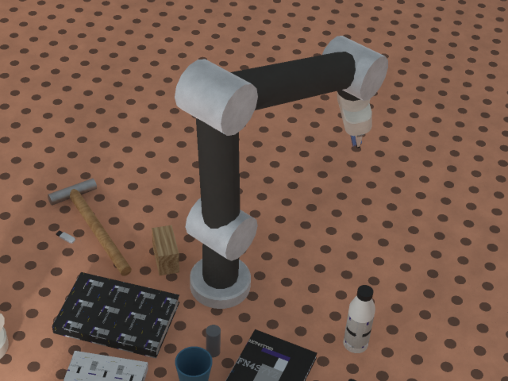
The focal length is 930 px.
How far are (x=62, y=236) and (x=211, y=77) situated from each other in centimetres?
65.9

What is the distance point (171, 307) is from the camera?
6.161 feet

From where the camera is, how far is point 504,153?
7.558 ft

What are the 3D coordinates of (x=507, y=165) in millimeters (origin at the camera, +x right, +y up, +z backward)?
(619, 61, -2272)

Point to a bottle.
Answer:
(359,321)

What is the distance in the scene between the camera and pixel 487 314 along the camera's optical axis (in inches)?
75.90

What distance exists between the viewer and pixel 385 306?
193.2cm

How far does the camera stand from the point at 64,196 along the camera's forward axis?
6.904 feet

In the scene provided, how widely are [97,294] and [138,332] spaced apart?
130 mm

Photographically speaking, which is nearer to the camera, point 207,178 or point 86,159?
point 207,178

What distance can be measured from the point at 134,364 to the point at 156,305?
0.15m

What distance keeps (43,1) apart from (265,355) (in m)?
1.42

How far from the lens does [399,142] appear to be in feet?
7.61

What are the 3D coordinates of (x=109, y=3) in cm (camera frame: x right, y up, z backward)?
(-42.4, 54.8, -272.5)

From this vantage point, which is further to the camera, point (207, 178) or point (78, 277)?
point (78, 277)

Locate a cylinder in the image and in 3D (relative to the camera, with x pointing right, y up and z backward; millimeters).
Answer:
(213, 340), at (-78, -287, -1784)

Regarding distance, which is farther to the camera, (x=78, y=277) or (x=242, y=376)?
(x=78, y=277)

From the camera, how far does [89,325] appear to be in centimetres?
183.6

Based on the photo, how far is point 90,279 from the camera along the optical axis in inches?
75.70
